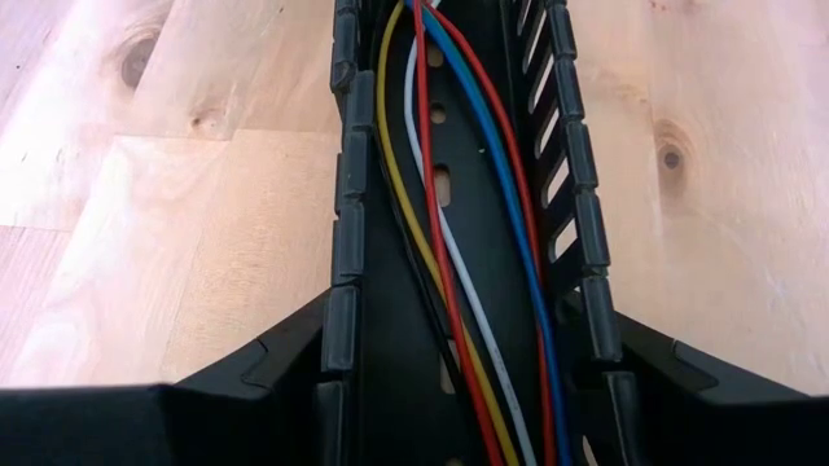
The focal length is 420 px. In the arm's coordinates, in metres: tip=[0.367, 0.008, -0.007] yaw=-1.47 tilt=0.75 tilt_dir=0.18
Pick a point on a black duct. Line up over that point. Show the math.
Black duct: at (486, 237)
Going straight down, the gripper lands at: (456, 310)
Gap right in the image ≈ 0.008 m
Gap up in the image ≈ 0.015 m
Image right, in the arm's axes = (cos(yaw), sin(yaw)) = (cos(-1.47), sin(-1.47)) = (0.101, -0.995)
Image up, in the arm's axes = (-sin(yaw), cos(yaw)) = (0.995, 0.101)
Move = gap right · image right + gap up · image up = 0.008 · (0.101, -0.995) + 0.015 · (0.995, 0.101) = (0.016, -0.006) m
New position = tip + move = (0.367, 0.008) + (0.016, -0.006) = (0.383, 0.002) m
Length of the move = √(0.016² + (-0.006)²) = 0.017 m
Lined up already (within 0.02 m)? 0.017 < 0.02, so yes
